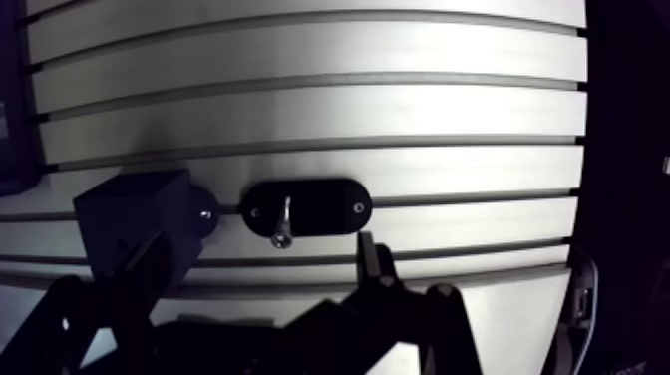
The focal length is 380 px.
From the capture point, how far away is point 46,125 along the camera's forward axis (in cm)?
28.4

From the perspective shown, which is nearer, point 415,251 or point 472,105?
point 472,105

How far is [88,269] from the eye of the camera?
332 mm

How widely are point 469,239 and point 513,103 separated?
0.125 meters

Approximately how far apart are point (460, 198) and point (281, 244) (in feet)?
0.517

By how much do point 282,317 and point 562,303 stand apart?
283mm

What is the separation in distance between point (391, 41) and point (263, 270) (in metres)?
0.219

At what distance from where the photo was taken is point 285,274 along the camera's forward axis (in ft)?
1.087

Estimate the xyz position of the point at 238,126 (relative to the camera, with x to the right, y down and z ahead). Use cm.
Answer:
(-7.2, -5.6, 29.1)

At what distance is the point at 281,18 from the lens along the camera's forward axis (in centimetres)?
27.1

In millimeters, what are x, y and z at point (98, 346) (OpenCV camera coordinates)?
(-264, 169, 350)

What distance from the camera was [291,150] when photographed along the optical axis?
0.302 meters

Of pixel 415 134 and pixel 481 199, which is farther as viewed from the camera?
pixel 481 199

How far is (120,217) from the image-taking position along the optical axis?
0.789 ft

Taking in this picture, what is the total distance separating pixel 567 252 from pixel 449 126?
7.35 inches

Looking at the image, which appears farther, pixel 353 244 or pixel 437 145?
pixel 353 244

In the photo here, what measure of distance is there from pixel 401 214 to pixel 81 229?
25.6 centimetres

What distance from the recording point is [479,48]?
0.271 metres

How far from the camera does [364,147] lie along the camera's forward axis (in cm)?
30.1

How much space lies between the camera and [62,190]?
304 millimetres

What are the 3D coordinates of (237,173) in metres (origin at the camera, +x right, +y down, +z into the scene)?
(-0.075, -0.020, 0.302)
